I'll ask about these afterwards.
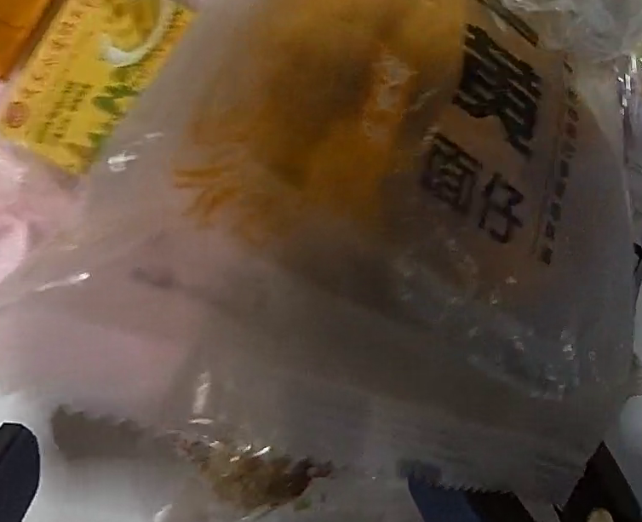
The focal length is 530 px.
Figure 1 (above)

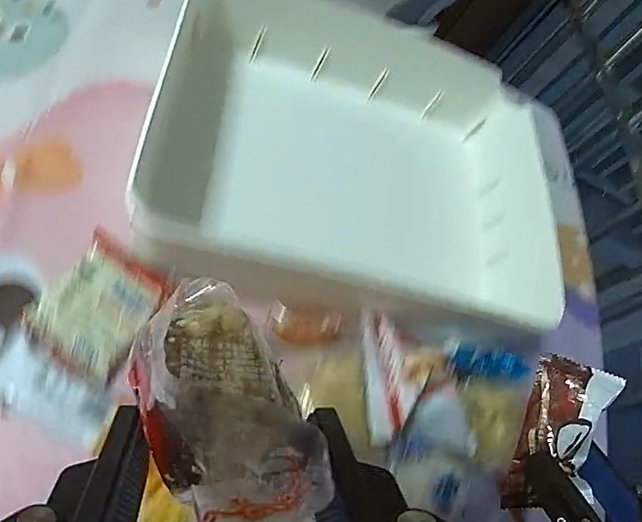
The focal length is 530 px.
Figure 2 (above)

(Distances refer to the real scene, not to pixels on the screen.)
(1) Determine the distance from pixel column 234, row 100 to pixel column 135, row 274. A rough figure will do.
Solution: 185 millimetres
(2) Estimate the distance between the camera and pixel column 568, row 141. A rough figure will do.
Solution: 1393 millimetres
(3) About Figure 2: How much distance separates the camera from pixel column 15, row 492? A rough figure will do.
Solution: 250 millimetres
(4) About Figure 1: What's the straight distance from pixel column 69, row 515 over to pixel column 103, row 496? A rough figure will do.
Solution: 11 millimetres
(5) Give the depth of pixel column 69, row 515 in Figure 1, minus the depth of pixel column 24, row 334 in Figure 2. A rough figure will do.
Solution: -167 millimetres
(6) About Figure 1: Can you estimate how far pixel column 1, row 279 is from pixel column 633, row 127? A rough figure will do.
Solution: 176 millimetres
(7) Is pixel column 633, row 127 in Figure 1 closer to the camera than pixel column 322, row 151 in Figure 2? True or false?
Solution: true
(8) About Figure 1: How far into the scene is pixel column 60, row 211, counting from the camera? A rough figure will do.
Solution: 98 millimetres
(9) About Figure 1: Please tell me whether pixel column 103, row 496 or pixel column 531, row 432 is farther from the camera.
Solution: pixel column 103, row 496
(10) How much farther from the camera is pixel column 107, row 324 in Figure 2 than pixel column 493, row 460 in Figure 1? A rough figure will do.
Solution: 220 millimetres
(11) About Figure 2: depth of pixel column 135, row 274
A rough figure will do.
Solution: 316 millimetres
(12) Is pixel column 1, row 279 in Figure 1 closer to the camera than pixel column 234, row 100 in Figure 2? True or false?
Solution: true
